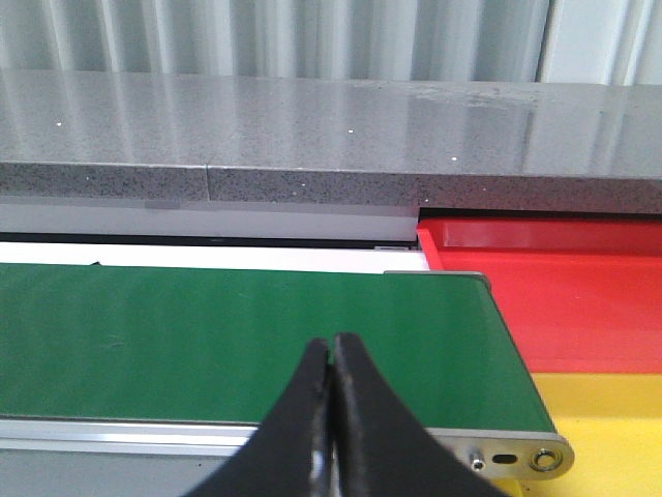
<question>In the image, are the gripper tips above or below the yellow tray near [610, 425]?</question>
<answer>In the image, the gripper tips are above the yellow tray near [610, 425].</answer>
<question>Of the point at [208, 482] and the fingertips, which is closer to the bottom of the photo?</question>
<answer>The point at [208, 482] is closer to the bottom edge than the fingertips.</answer>
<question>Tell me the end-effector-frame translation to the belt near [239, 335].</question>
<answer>Go 56 mm left, 93 mm down and 170 mm forward.</answer>
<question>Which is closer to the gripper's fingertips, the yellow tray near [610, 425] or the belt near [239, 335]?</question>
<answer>The belt is the nearer one.</answer>
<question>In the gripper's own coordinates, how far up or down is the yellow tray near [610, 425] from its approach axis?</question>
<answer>Move the gripper 159 mm down.</answer>
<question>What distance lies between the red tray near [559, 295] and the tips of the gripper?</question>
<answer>It measures 411 mm.</answer>
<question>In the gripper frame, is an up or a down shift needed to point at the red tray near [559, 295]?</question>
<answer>The gripper should go down.</answer>
